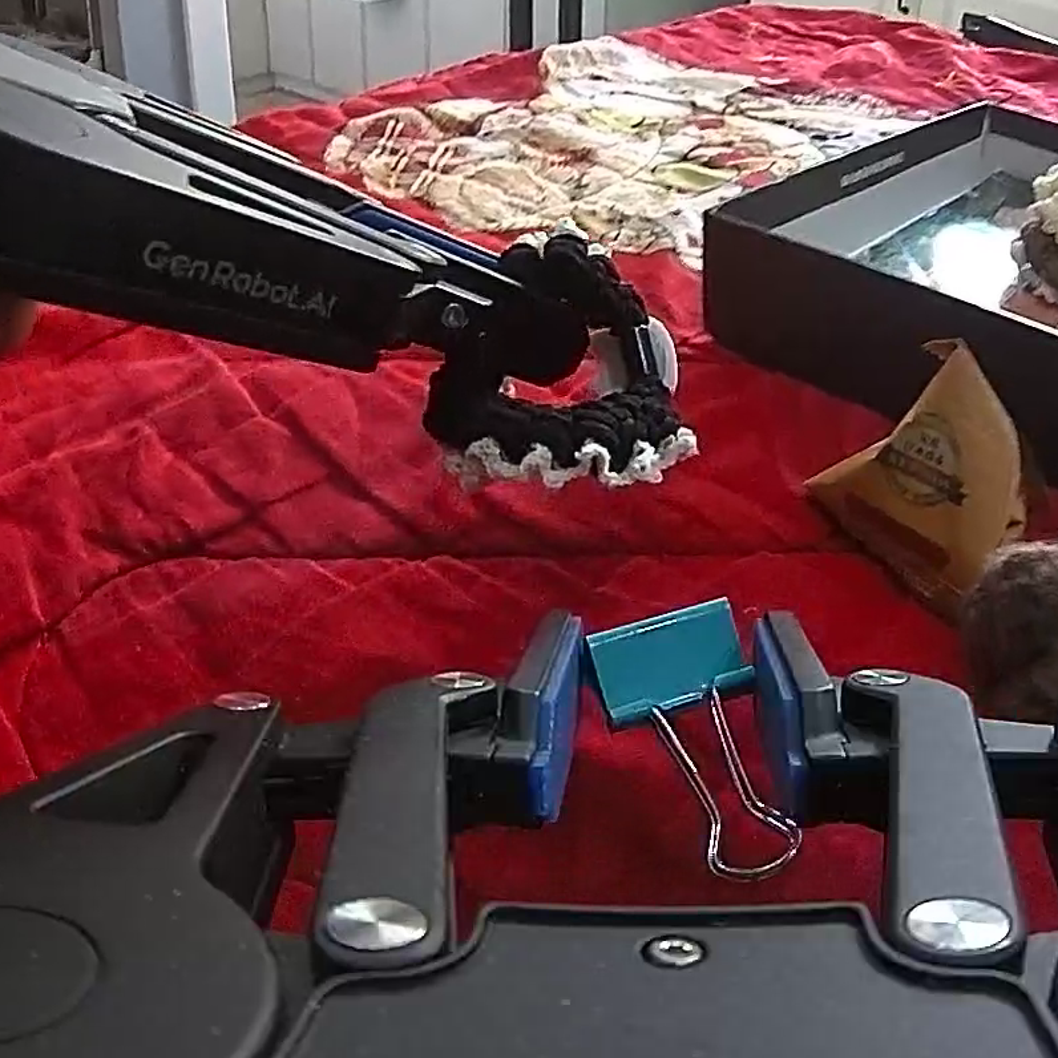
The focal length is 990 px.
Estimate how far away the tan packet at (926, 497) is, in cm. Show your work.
Physical size ≈ 4.4 cm
Opposite edges: (876, 556), (1004, 408)
Size in the image = √((1004 − 876)² + (556 − 408)²) = 196 px
Depth = focal length × physical size / size in the image = 990 × 4.4 / 196 = 22.2 cm
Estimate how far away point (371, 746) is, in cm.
8.0
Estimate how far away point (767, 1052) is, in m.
0.046
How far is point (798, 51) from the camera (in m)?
0.665
